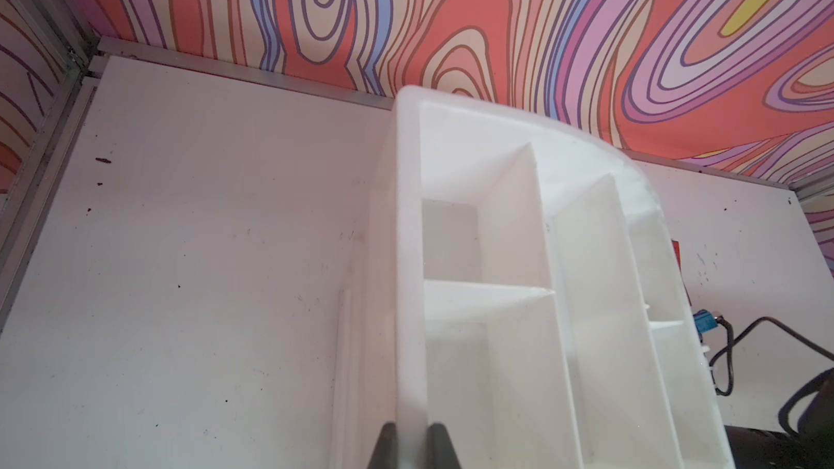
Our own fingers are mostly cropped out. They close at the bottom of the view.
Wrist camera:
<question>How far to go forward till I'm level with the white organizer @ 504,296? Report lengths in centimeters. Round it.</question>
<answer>Around 6 cm forward.</answer>
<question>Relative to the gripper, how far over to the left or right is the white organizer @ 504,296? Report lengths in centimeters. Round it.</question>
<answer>It comes to 4 cm right.</answer>
